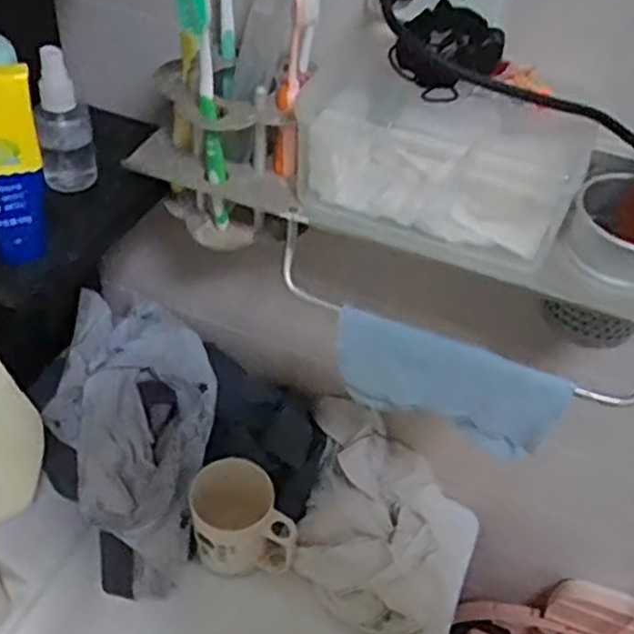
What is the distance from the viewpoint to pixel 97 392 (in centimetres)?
69.0

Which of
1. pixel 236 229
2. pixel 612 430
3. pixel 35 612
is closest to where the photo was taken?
pixel 236 229

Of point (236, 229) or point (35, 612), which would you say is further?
point (35, 612)

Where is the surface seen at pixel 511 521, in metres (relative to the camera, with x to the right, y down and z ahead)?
(0.210, 0.221, 0.775)

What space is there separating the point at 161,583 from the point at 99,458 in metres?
0.149

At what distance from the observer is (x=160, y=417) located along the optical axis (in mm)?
706

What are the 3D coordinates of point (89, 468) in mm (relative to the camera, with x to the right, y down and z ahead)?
(-211, 141, 668)

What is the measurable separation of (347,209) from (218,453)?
1.153 feet

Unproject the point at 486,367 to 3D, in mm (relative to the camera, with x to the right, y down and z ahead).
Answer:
(110, 33, 471)

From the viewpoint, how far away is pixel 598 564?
29.72 inches

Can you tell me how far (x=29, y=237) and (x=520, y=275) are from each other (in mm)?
311

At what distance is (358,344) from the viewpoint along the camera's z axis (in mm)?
517

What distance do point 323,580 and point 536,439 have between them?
0.305 m

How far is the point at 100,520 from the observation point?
0.683 m

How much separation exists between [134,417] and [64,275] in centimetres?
16.5

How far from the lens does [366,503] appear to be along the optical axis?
71.8 cm

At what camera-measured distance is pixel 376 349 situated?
0.513m

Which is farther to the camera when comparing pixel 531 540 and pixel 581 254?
pixel 531 540

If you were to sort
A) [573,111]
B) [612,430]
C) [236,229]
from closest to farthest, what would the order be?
[573,111]
[236,229]
[612,430]

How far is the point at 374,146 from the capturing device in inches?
20.13

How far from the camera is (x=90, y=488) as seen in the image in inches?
26.46

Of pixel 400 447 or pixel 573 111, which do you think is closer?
pixel 573 111

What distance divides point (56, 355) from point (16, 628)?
0.904 ft
